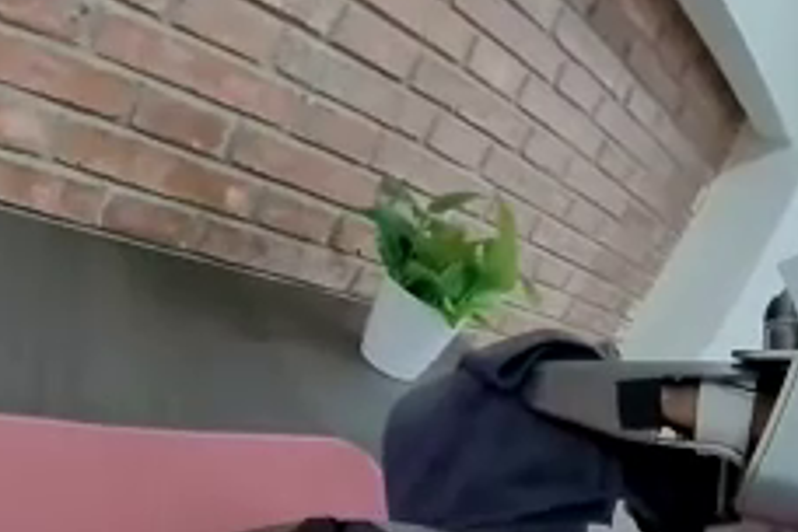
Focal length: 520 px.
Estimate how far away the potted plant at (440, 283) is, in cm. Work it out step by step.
True size: about 14.4 cm
Opposite edges: (385, 279), (517, 289)
Apparent size = sqrt((517 - 385)^2 + (289 - 279)^2) = 132 px
Depth = focal length * true size / apparent size = 520 * 14.4 / 132 = 56.7 cm
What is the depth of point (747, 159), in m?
1.042
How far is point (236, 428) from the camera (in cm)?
37.4
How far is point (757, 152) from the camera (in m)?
1.024
